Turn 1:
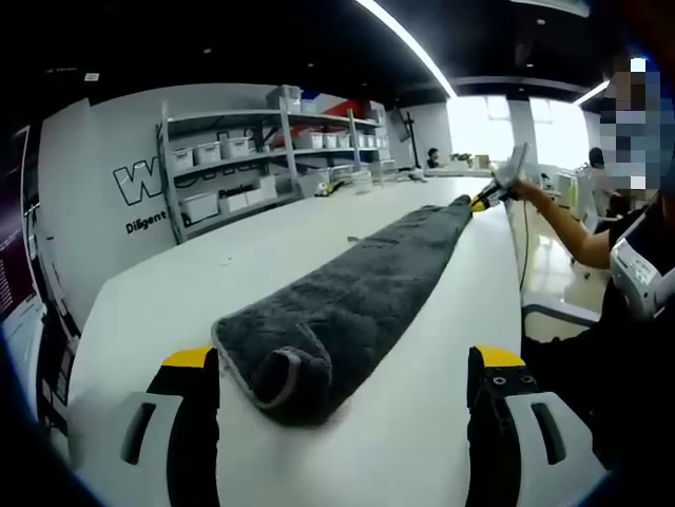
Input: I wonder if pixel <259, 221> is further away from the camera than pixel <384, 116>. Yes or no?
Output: No.
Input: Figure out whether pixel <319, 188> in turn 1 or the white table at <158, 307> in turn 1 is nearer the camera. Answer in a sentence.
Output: The white table at <158, 307> in turn 1 is nearer the lens.
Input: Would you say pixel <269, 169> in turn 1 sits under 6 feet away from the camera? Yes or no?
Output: No.
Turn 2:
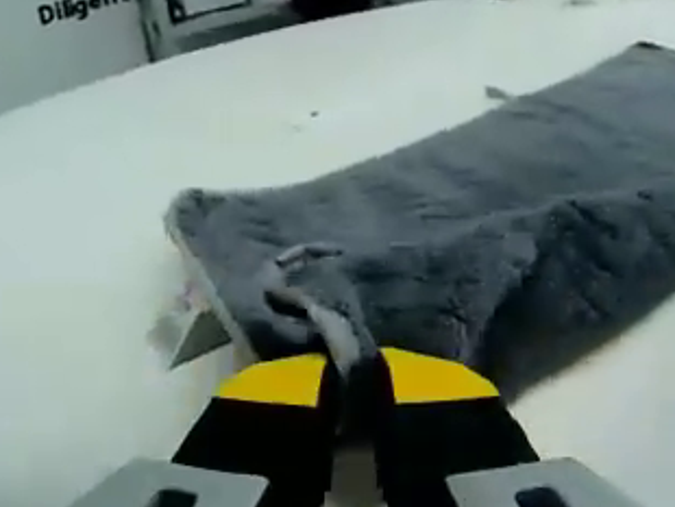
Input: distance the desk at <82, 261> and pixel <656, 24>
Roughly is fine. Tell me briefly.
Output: About 3 feet.
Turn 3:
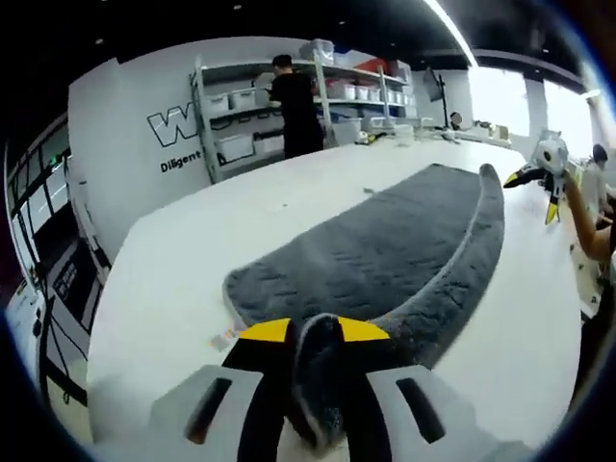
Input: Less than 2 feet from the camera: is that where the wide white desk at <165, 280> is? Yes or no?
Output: Yes.
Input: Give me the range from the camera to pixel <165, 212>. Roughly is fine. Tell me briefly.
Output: Estimated at 2 feet.
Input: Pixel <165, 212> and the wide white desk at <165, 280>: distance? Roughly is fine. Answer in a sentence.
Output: I get 2 feet.
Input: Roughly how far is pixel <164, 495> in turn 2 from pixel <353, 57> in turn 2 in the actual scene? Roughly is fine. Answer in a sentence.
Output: I'd say 2 feet.
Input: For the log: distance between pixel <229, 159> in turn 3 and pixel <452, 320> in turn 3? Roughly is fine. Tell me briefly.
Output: 8 feet
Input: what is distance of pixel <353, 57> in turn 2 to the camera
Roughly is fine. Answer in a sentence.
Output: I'd estimate 2 feet.
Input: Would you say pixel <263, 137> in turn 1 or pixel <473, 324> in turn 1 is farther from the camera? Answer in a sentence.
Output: Pixel <263, 137> in turn 1 lies farther out.
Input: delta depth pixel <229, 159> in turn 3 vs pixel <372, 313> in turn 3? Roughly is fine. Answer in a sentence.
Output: Pixel <229, 159> in turn 3 is farther by 6 feet.
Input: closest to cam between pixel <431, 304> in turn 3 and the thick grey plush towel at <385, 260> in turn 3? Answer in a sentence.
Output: It looks like pixel <431, 304> in turn 3 is nearer.
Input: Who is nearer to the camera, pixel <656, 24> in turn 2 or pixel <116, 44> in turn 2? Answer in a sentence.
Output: Pixel <656, 24> in turn 2 is in front.
